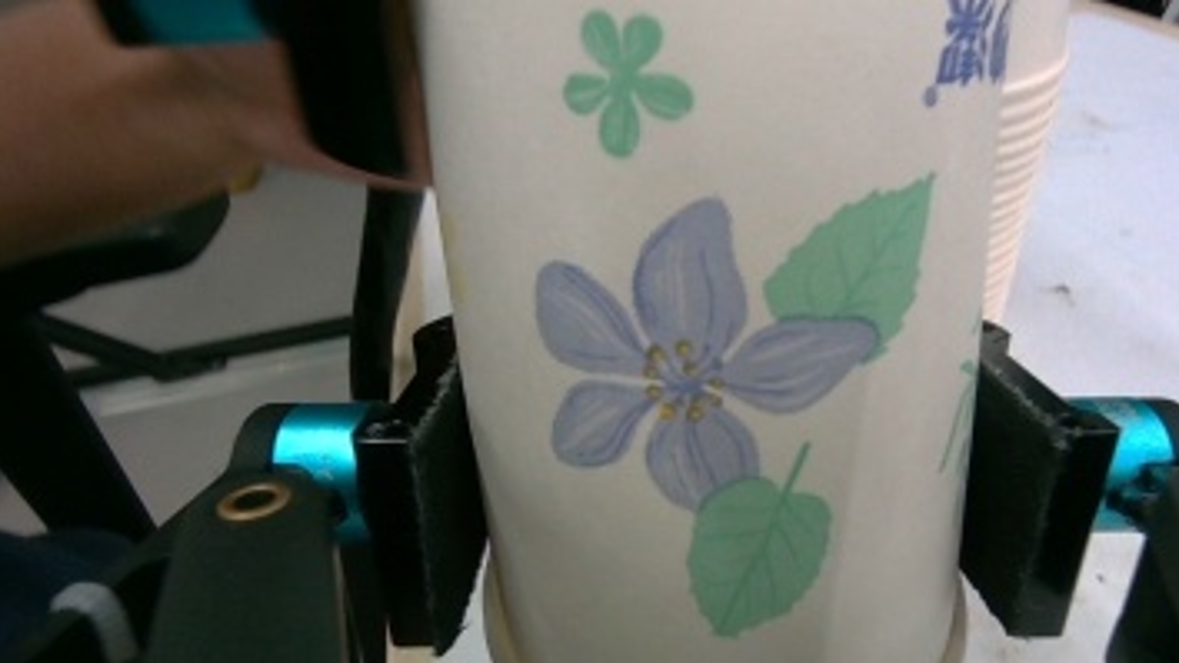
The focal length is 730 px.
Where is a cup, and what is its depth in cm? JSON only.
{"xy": [717, 158], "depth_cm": 6.1}
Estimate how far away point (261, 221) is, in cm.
172.5
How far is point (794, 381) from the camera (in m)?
0.068
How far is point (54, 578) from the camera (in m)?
0.284
